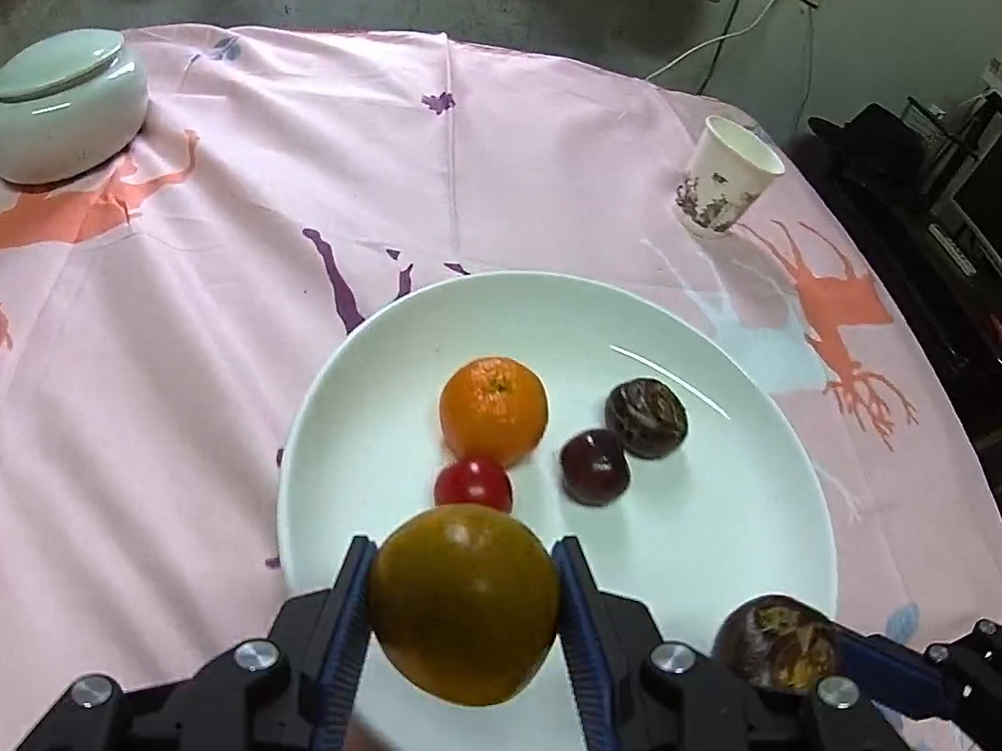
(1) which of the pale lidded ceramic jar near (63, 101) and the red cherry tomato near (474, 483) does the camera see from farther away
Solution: The pale lidded ceramic jar.
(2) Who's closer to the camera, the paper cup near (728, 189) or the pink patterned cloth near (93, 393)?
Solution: The pink patterned cloth is nearer.
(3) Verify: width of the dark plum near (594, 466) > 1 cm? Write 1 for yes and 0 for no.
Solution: 1
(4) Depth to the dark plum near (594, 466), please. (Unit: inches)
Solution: Roughly 9.3 in from the viewpoint.
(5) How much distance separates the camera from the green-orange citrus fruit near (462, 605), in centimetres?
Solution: Close to 9.8 cm.
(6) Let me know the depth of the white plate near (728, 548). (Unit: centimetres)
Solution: 25.1 cm or so.
